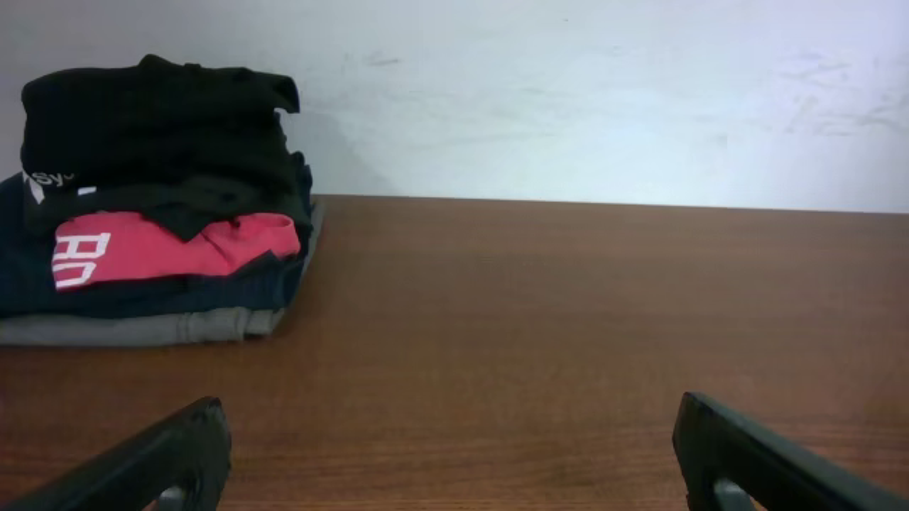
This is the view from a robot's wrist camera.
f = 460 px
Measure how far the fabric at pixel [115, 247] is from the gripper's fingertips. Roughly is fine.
0.35 m

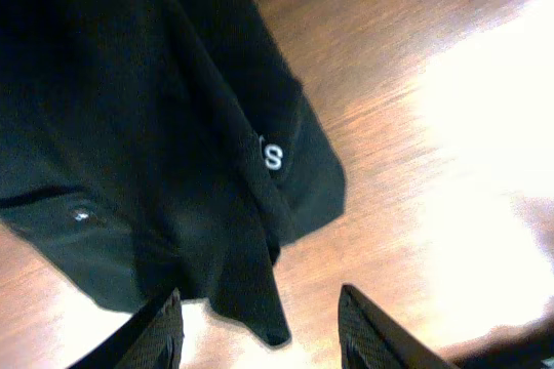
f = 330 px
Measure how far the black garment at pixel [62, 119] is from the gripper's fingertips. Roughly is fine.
0.12 m

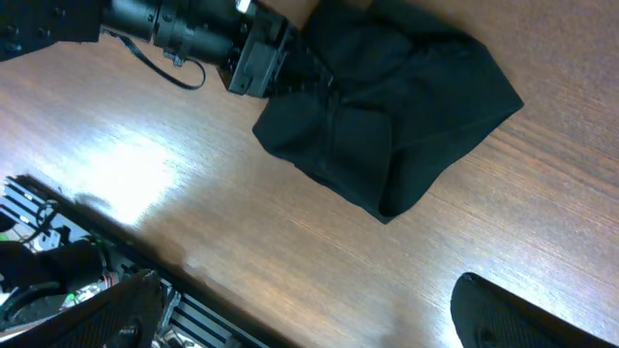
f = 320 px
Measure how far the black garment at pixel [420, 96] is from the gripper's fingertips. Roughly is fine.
0.26 m

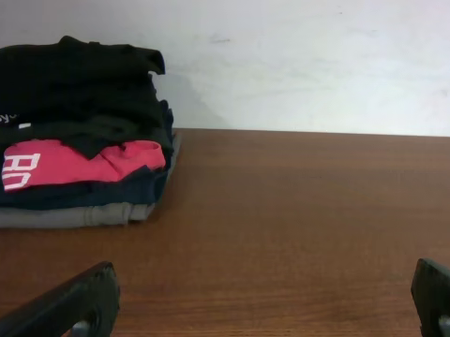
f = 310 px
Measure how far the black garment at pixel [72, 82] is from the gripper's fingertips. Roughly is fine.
0.36 m

